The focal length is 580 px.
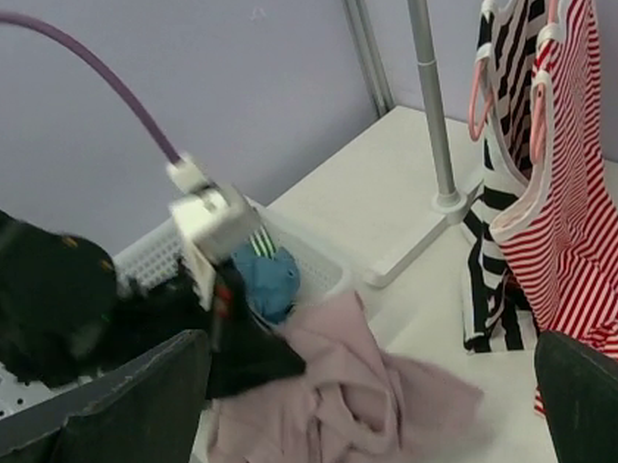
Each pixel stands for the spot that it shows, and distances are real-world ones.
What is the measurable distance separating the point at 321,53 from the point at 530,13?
0.503m

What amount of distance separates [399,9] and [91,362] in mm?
841

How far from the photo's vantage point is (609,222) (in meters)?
0.681

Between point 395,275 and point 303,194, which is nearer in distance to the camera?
point 395,275

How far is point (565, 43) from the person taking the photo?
1.514 ft

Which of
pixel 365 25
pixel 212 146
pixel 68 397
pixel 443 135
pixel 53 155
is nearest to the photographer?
pixel 68 397

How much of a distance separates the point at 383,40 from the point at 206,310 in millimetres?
825

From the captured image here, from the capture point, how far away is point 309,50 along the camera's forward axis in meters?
1.044

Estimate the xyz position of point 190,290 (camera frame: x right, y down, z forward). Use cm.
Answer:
(-7.9, 4.0, 40.0)

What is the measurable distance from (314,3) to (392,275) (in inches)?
20.21

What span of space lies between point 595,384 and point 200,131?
0.916 metres

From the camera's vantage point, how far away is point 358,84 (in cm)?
113.9

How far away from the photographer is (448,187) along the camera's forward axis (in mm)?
826

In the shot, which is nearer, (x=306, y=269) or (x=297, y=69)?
(x=306, y=269)

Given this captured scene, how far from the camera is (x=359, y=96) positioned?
115.3cm

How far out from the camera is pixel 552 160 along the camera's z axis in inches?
18.93

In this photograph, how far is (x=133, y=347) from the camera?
0.377m

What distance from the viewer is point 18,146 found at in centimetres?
81.4

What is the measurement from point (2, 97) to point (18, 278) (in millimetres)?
568

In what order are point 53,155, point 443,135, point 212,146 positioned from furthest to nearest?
point 212,146 → point 53,155 → point 443,135

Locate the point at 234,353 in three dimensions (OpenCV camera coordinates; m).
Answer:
(-0.051, 0.086, 0.410)

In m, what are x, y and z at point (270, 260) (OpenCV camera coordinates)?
(-0.051, 0.040, 0.790)

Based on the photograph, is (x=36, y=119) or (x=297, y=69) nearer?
(x=36, y=119)
